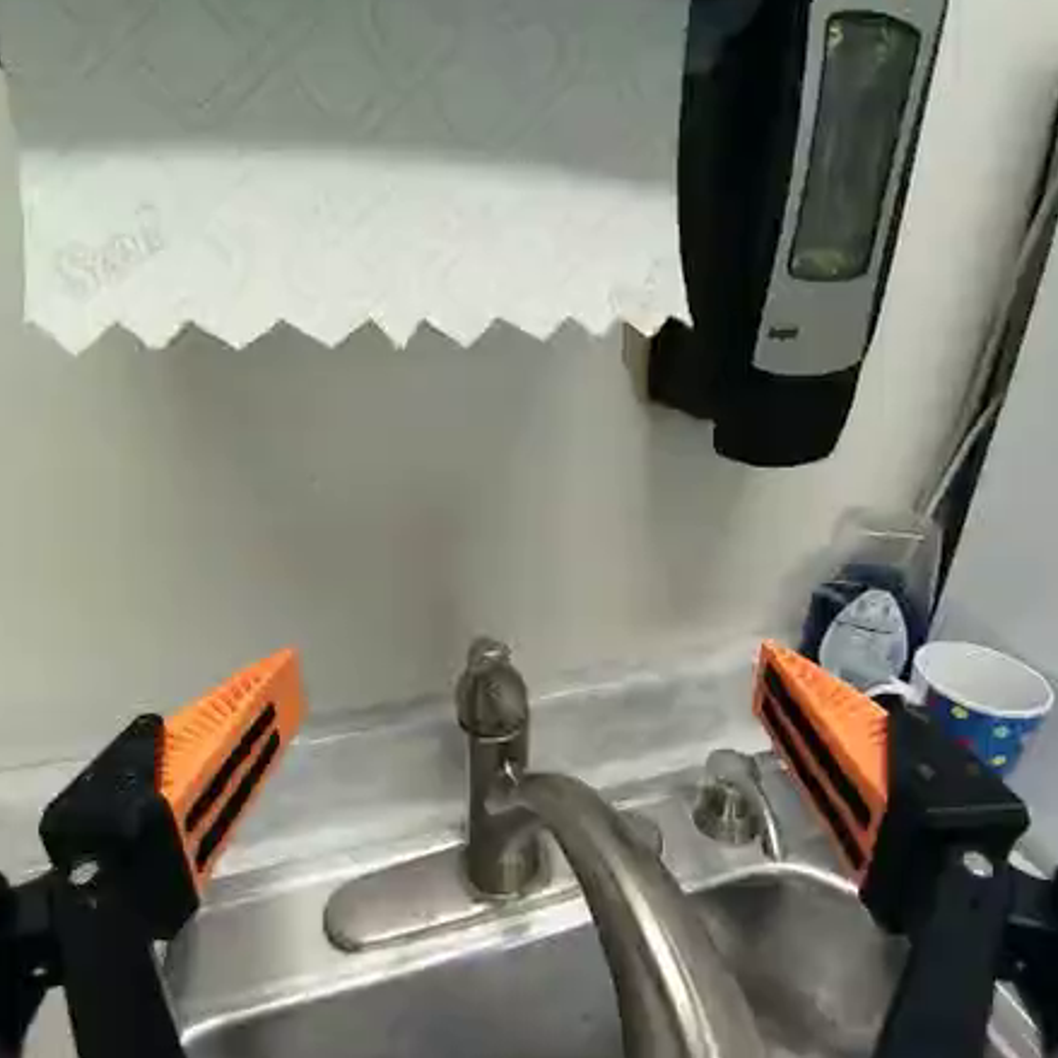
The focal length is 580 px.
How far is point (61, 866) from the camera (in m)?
0.10
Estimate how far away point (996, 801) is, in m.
0.11
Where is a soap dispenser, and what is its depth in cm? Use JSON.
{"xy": [839, 191], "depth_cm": 31.0}
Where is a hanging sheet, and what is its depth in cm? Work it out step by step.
Pixel: (343, 145)
Opposite edges: (20, 138), (676, 138)
Apparent size = 676 - 20 = 656 px
True size ≈ 19.8 cm
Depth = focal length · true size / apparent size = 580 · 19.8 / 656 = 17.5 cm
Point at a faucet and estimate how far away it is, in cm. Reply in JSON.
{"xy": [632, 902], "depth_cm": 22.7}
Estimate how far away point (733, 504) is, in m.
0.50
